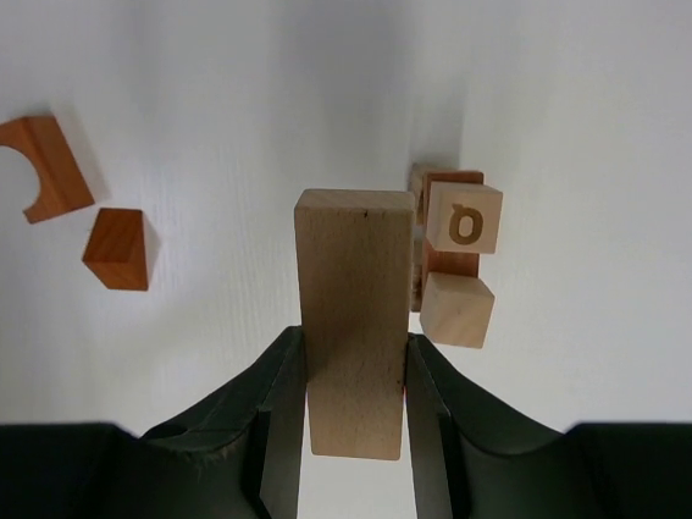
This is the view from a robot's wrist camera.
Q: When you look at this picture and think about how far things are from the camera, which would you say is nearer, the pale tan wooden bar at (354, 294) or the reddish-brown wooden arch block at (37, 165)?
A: The pale tan wooden bar.
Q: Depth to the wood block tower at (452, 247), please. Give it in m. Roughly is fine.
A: Approximately 0.23m.
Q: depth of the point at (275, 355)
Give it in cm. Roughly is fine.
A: Approximately 12cm.
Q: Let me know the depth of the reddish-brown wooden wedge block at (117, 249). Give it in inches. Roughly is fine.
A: Approximately 12in.
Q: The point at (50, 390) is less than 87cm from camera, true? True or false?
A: True.
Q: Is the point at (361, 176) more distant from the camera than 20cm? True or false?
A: True.
